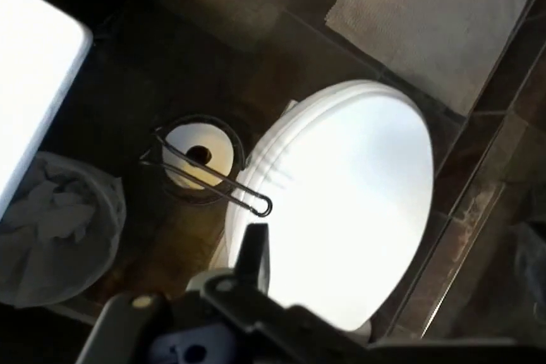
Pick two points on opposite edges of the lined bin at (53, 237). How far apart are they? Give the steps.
True span ≈ 27.7 cm
Edge pixels: (22, 307), (94, 167)
Span in the image = √((94 − 22)² + (307 − 167)²) = 157 px
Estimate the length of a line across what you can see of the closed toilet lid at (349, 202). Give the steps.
True span ≈ 36.0 cm
Edge pixels: (252, 153), (421, 238)
Span in the image = √((421 − 252)² + (238 − 153)²) = 189 px
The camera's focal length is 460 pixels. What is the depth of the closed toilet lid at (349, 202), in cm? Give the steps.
Depth = focal length × true span ÷ span in the image = 460 × 36.0 ÷ 189 = 87.6 cm
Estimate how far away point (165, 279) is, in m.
1.166
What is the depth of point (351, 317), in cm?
87.6
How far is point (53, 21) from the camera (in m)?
0.267
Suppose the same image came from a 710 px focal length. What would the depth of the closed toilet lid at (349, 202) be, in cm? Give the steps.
Depth = focal length × true span ÷ span in the image = 710 × 36.0 ÷ 189 = 135.2 cm
